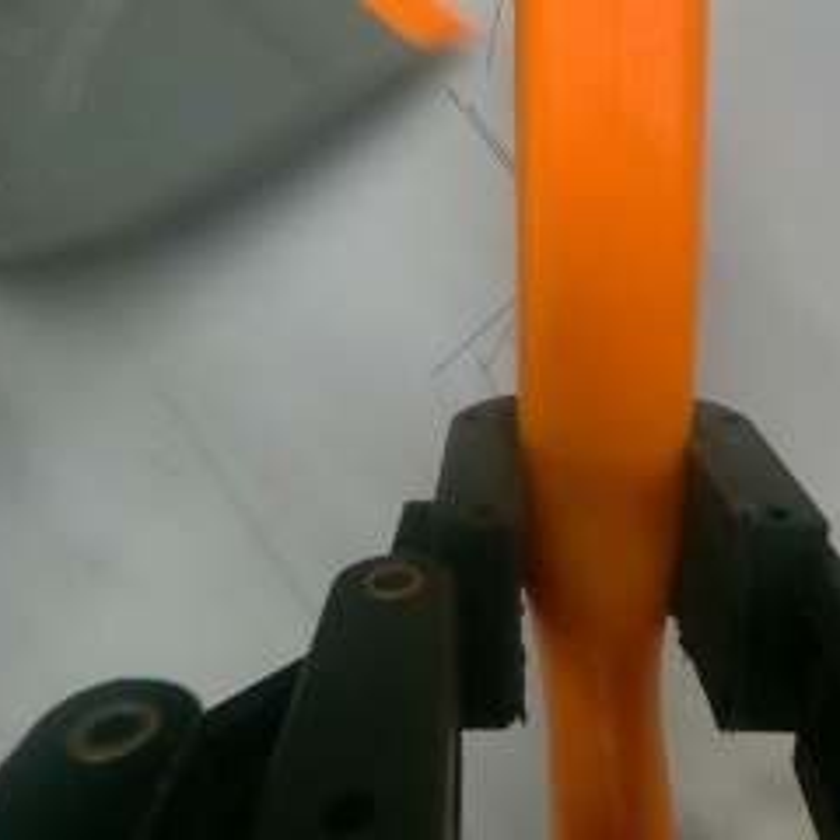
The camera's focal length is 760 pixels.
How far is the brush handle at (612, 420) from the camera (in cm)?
9.3
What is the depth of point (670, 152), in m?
0.08
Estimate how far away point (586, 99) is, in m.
0.08
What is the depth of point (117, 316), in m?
0.21
